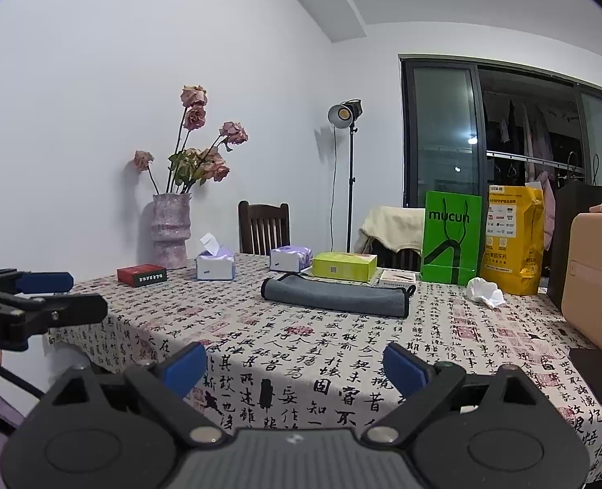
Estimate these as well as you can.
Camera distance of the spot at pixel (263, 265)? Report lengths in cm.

It's about 98.2 cm away.

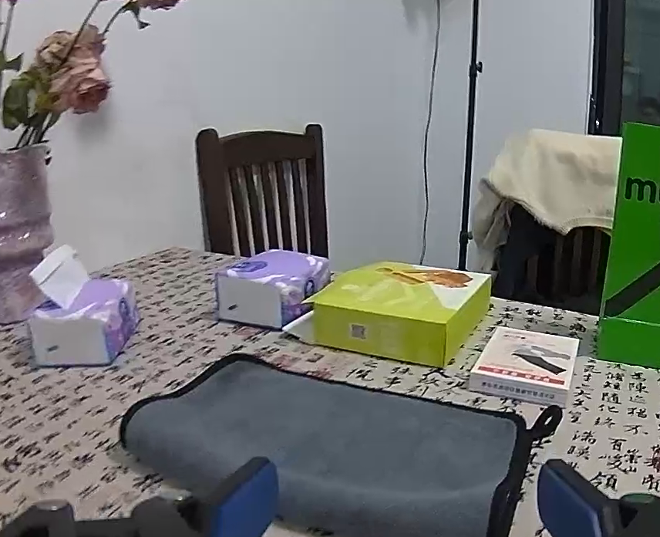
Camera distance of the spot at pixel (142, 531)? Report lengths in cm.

It's about 7.9 cm away.

